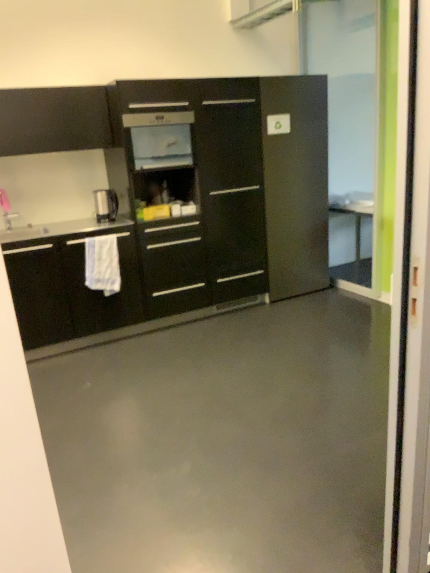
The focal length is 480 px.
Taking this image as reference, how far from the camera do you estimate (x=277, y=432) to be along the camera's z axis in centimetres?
240

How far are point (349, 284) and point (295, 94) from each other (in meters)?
1.71

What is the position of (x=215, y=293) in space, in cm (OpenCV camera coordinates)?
(1, 11, 405)

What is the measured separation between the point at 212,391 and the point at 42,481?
2.10 meters

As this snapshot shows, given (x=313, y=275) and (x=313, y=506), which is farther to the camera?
(x=313, y=275)

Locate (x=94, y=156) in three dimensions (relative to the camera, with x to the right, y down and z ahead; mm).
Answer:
(-983, -1012, 3941)

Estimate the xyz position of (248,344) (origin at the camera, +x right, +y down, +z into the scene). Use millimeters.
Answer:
(247, 461, 3436)

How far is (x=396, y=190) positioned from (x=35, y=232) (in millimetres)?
3004

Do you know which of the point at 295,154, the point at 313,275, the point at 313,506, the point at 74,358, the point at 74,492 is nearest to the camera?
the point at 313,506

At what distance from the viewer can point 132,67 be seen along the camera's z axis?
3889 millimetres

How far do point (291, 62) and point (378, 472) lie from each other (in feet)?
12.3

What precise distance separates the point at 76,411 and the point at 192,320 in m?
1.44

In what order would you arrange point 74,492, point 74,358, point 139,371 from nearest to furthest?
point 74,492
point 139,371
point 74,358

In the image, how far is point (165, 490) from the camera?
2.06 m

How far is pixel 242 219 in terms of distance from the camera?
3.99m

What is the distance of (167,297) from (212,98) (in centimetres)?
157

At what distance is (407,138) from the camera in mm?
1139

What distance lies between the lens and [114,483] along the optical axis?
2.12m

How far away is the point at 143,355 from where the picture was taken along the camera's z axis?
3.38 m

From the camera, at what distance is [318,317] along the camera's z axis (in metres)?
3.82

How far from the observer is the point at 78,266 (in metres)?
3.44

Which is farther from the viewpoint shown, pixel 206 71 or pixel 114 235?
pixel 206 71

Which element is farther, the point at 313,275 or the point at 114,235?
the point at 313,275
